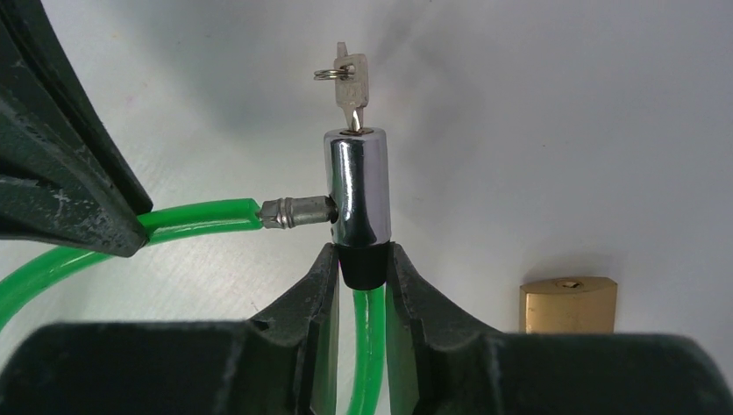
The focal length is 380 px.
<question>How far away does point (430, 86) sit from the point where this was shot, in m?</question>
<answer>0.179 m</answer>
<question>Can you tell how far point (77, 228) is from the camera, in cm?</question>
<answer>11.7 cm</answer>
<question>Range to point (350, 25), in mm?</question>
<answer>172 mm</answer>
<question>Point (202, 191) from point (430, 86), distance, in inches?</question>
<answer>4.9 in</answer>
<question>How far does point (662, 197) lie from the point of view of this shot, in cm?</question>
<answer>19.4 cm</answer>
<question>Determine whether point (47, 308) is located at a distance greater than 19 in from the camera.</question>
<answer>no</answer>
